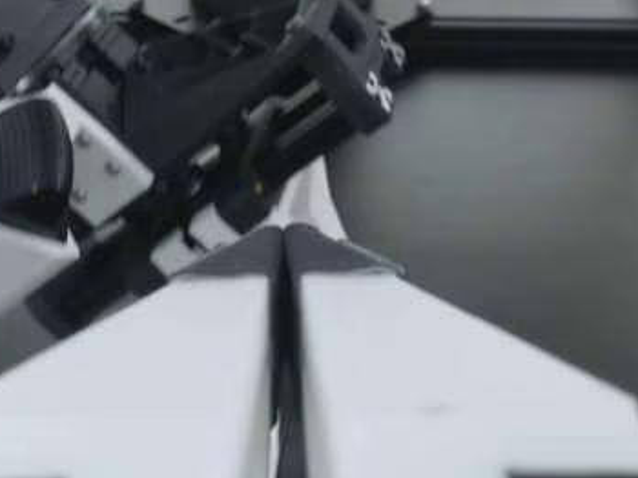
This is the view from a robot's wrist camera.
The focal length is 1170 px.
the surface at 511,314 distance to camera: 21.5 in
the surface at 447,223 depth from viewpoint: 23.7 in
the surface at 582,8 camera range: 32.0 in
the surface at 385,168 camera range: 25.3 in
measured depth of the surface at 440,93: 28.0 in
nearest pick (the surface at 555,33, the surface at 536,238): the surface at 536,238
3D dist the surface at 536,238 to the surface at 440,93: 5.9 in
direct distance the surface at 582,8–the surface at 511,314: 13.6 in
